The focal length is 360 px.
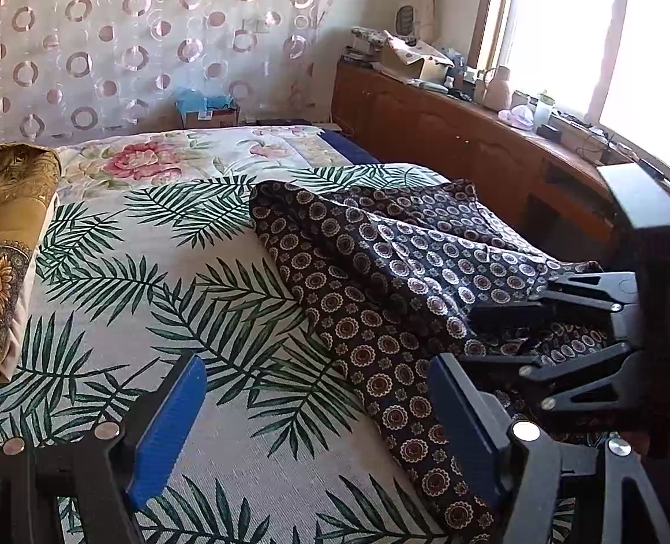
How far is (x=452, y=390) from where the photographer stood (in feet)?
0.32

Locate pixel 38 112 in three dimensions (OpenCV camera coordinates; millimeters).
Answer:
(-1547, -847, 1254)

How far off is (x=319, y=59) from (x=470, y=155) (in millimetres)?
1149

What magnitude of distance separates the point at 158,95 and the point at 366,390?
198.5cm

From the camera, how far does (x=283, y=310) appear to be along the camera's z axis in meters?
0.26

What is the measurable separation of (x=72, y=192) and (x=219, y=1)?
1.37m

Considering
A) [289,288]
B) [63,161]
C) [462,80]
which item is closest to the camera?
[289,288]

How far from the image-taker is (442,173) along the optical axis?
1574 mm

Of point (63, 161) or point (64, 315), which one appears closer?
point (64, 315)

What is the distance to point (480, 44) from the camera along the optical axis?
1.55 metres

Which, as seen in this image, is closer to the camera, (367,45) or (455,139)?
(455,139)

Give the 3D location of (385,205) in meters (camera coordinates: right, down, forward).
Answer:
(0.052, -0.069, 0.364)

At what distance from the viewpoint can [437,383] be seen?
0.357ft

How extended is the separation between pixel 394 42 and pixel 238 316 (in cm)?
188.5

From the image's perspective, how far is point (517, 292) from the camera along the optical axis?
285 millimetres

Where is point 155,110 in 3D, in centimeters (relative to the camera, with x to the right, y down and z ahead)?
(-97.2, -89.0, 164.1)

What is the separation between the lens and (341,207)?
0.970ft

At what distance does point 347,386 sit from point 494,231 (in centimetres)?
27.6

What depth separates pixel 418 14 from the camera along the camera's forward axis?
5.633ft

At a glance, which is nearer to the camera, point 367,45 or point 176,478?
point 176,478

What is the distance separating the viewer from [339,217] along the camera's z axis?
11.36 inches

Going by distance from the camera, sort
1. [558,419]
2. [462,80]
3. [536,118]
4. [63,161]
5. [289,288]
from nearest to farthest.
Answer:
1. [558,419]
2. [289,288]
3. [63,161]
4. [536,118]
5. [462,80]

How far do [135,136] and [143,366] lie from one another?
1273mm
